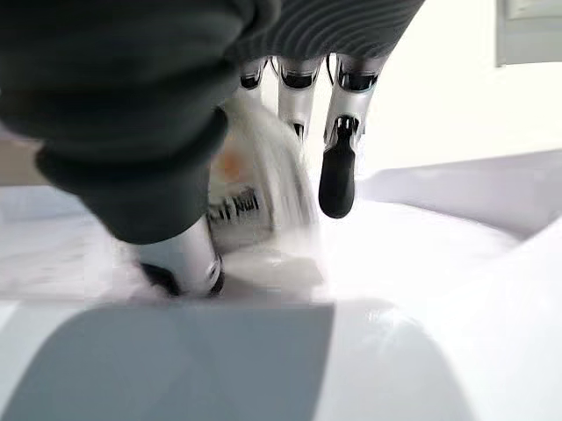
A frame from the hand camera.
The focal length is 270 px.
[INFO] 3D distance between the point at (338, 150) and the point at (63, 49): 8.8 cm
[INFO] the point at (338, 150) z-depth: 10.5 cm
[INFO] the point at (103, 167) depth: 4.5 cm
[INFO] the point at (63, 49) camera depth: 3.3 cm
